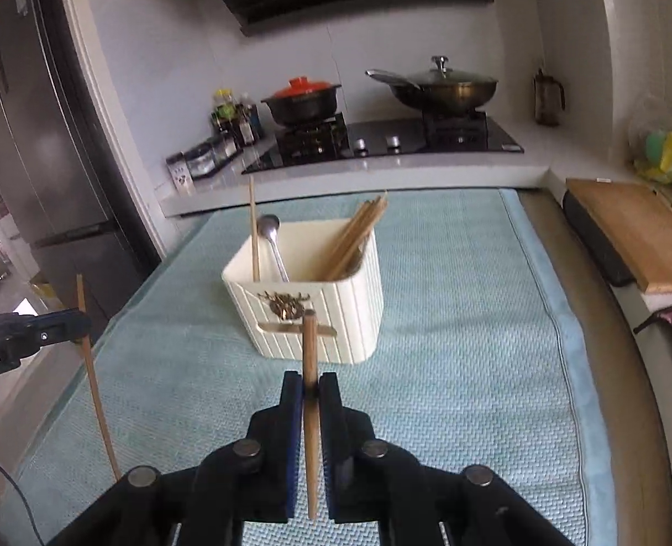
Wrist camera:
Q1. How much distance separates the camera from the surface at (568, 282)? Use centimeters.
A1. 43.3

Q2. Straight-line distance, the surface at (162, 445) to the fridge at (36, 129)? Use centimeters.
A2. 115.4

